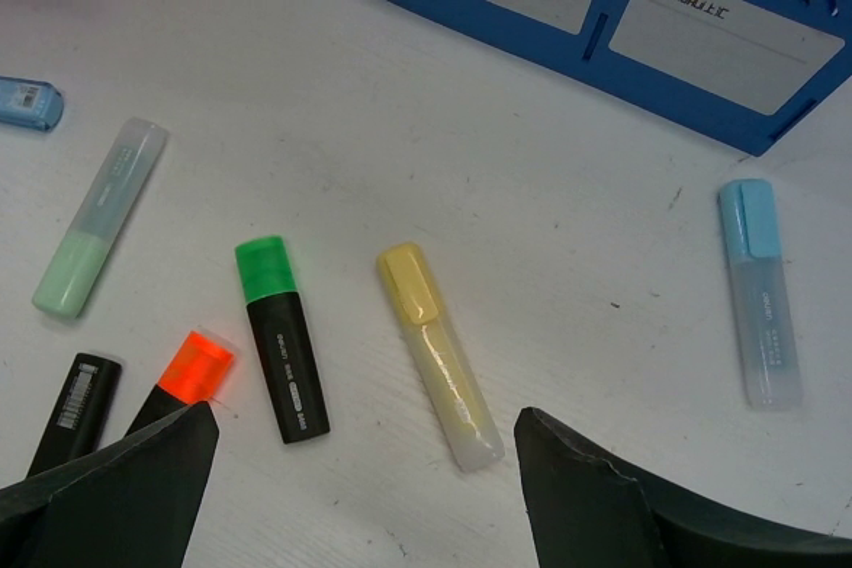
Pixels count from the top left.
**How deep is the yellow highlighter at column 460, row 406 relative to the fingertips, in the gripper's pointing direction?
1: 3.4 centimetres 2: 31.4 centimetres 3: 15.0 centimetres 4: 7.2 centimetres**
4

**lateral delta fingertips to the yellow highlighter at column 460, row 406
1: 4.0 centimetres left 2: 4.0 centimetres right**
2

